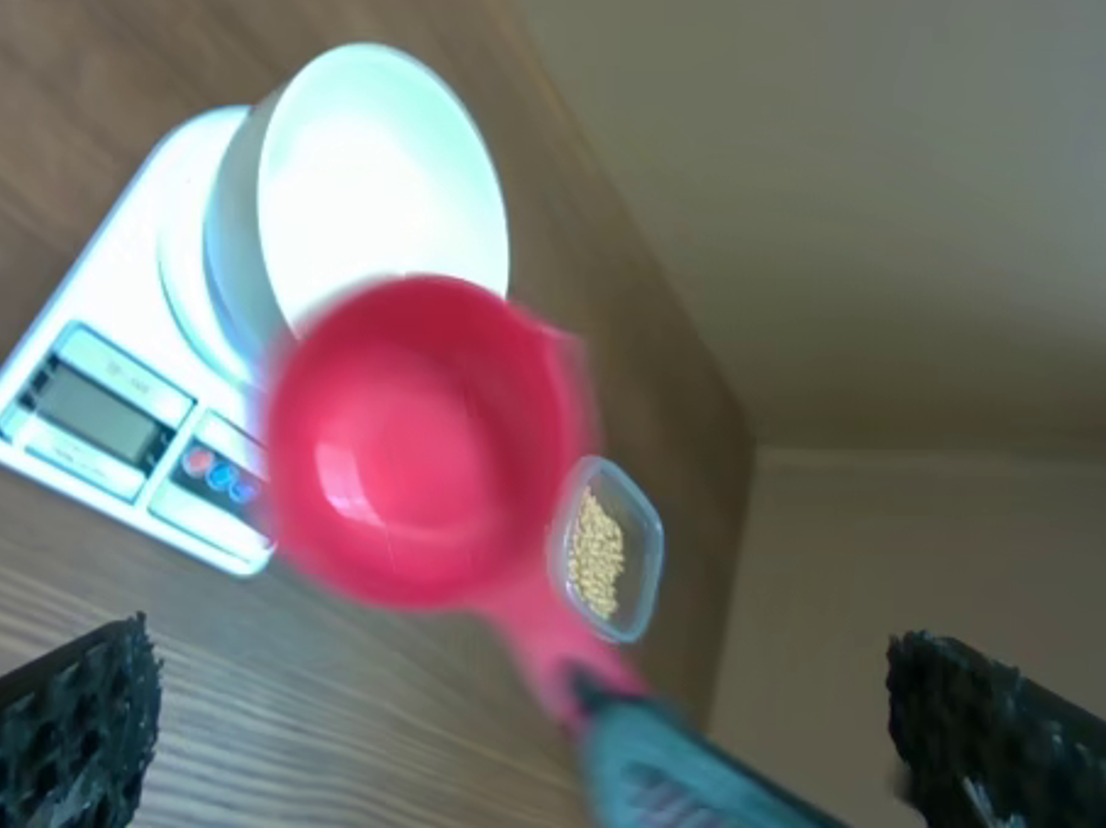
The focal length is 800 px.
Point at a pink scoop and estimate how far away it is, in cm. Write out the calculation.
Position in the image: (430, 409)
Endpoints: (277, 540), (562, 488)
Apparent size = √((562 − 277)² + (540 − 488)²) = 290 px
Actual size ≈ 7.8 cm
Depth = focal length × actual size ÷ apparent size = 800 × 7.8 ÷ 290 = 21.5 cm
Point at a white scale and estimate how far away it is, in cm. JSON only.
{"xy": [115, 411], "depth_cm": 33.7}
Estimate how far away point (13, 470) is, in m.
0.321
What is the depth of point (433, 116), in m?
0.402
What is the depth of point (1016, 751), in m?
0.076
